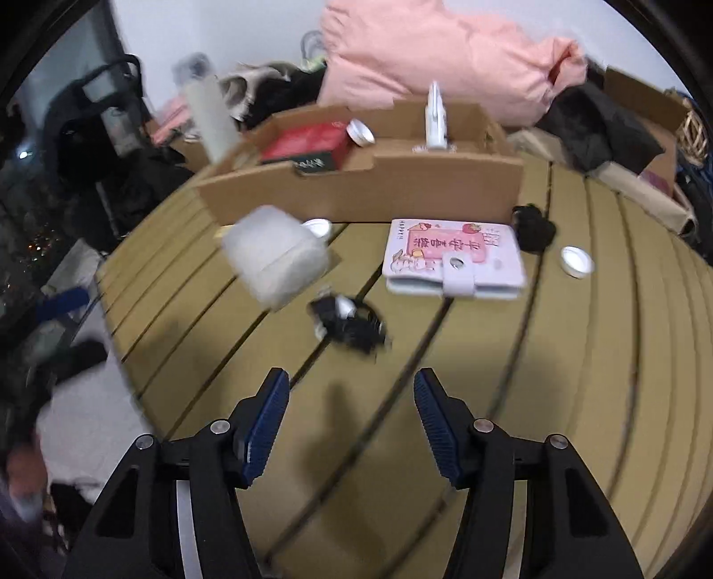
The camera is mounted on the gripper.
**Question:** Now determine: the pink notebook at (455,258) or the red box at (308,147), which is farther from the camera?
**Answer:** The red box.

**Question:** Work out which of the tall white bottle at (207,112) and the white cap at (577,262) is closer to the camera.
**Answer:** The white cap.

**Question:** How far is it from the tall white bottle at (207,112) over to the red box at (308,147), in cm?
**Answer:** 19 cm.

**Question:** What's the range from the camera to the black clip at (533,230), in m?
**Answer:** 0.18 m.

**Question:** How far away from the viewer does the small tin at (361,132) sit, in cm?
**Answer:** 32 cm.

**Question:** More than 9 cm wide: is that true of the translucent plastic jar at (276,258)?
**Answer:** No.

